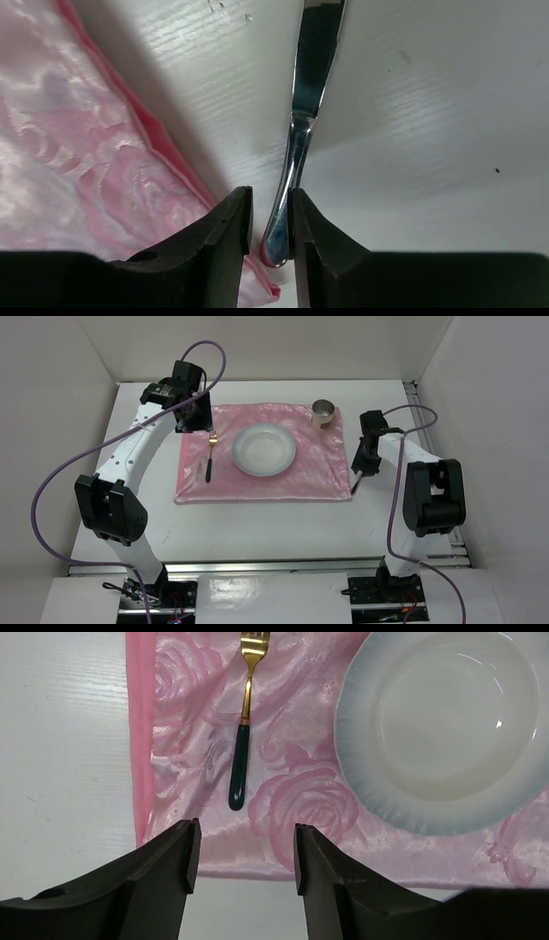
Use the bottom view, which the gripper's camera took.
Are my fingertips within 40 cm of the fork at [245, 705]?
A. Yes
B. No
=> A. Yes
